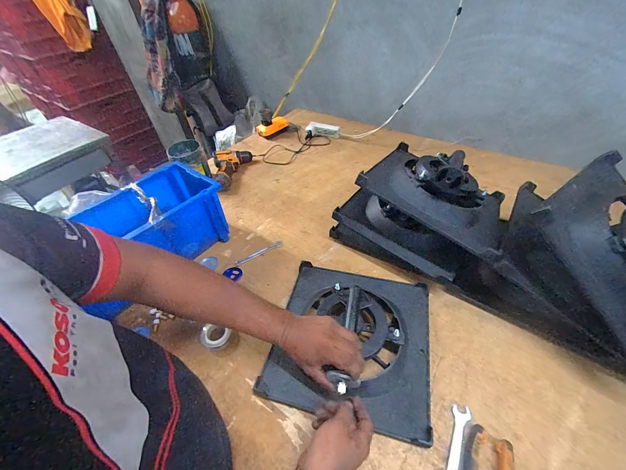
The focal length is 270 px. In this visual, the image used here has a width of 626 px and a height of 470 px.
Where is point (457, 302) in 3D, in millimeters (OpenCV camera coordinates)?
(318, 149, 600)

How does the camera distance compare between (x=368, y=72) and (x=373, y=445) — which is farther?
(x=368, y=72)

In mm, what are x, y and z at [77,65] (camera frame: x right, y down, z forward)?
(-1592, -1143, 1835)

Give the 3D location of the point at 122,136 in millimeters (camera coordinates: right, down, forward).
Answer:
(-1558, -808, 2231)

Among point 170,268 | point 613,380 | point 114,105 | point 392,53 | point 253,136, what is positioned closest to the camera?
point 170,268

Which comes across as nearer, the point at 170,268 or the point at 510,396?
the point at 170,268

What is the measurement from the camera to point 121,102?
1.984m

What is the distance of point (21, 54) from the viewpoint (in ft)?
5.404

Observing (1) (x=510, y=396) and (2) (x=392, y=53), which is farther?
(2) (x=392, y=53)

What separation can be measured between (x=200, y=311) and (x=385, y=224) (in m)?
0.439

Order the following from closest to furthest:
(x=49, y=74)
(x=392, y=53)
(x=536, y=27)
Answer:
(x=536, y=27), (x=392, y=53), (x=49, y=74)

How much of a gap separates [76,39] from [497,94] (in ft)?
8.111

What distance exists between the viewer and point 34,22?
157.8cm

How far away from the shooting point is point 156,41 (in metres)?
1.288

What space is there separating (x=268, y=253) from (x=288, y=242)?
0.065m

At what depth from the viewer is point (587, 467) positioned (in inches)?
16.11

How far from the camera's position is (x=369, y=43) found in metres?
1.039

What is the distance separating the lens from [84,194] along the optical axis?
743 millimetres

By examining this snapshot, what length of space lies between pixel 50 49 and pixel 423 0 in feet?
7.104

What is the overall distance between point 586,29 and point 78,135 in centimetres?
208.8

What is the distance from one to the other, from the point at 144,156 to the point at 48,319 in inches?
101.24

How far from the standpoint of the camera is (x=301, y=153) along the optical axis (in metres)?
1.083

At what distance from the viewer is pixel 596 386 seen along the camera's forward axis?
0.471 m
